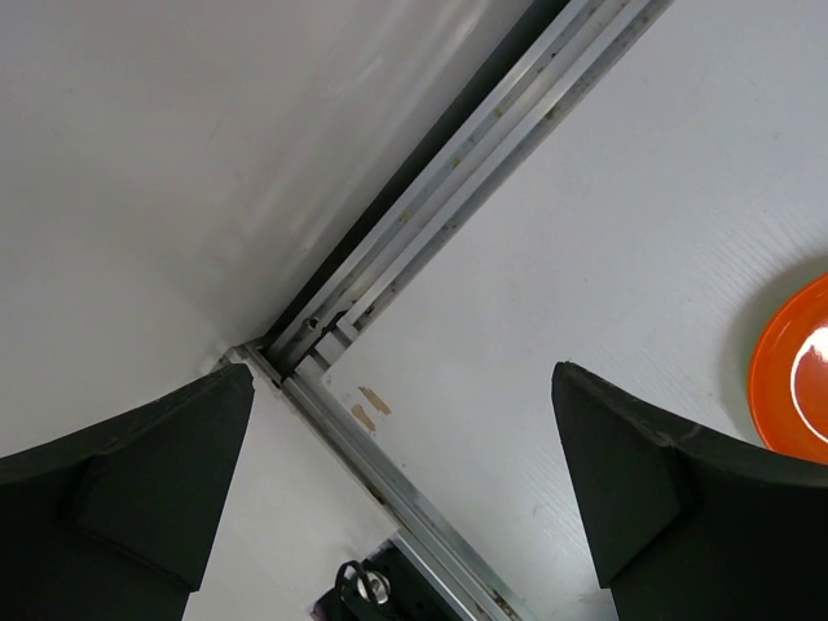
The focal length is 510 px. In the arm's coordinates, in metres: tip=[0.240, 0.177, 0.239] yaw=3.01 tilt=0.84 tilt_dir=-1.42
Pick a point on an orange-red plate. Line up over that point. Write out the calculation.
Orange-red plate: at (796, 375)
Going straight down, the gripper lands at: (502, 312)
Gap right in the image ≈ 0.180 m
Gap up in the image ≈ -0.035 m
Image right, in the arm's axes = (cos(yaw), sin(yaw)) = (cos(3.01), sin(3.01)) = (-0.991, 0.131)
Image up, in the arm's axes = (-sin(yaw), cos(yaw)) = (-0.131, -0.991)
Move = gap right * image right + gap up * image up = 0.180 * (-0.991, 0.131) + (-0.035) * (-0.131, -0.991) = (-0.174, 0.058) m
Goal = tip + move = (0.240, 0.177) + (-0.174, 0.058) = (0.066, 0.235) m
Length of the move = sqrt((-0.174)^2 + 0.058^2) = 0.183 m
Lined up already (within 0.02 m)? 0.183 >= 0.02, so no
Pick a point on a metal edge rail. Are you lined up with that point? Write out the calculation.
Metal edge rail: at (466, 170)
Going straight down, the gripper lands at: (502, 312)
Gap right in the image ≈ -0.032 m
Gap up in the image ≈ 0.107 m
Image right, in the arm's axes = (cos(yaw), sin(yaw)) = (cos(3.01), sin(3.01)) = (-0.991, 0.131)
Image up, in the arm's axes = (-sin(yaw), cos(yaw)) = (-0.131, -0.991)
Move = gap right * image right + gap up * image up = -0.032 * (-0.991, 0.131) + 0.107 * (-0.131, -0.991) = (0.018, -0.110) m
Goal = tip + move = (0.240, 0.177) + (0.018, -0.110) = (0.258, 0.067) m
Length of the move = sqrt(0.018^2 + (-0.110)^2) = 0.111 m
Lined up (within 0.02 m)? 0.111 >= 0.02, so no
